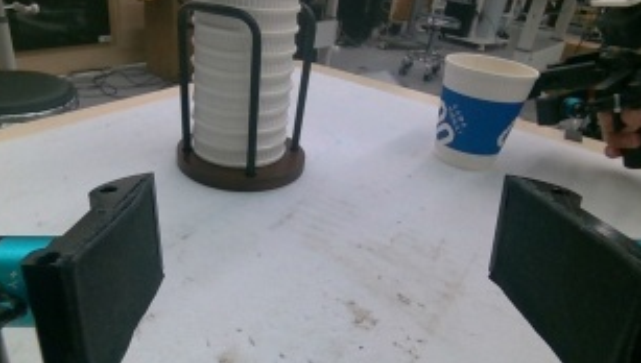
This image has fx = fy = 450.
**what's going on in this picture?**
a robot gripper's open black jaws are over a white tabletop with a rack of stacked white cups and a blue and white cup near another device on the right.

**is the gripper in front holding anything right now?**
no, nothing between its jaws

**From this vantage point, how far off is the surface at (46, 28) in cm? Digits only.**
231.4

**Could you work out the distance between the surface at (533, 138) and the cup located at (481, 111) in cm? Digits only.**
18.0

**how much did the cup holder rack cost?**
can't tell from the photo

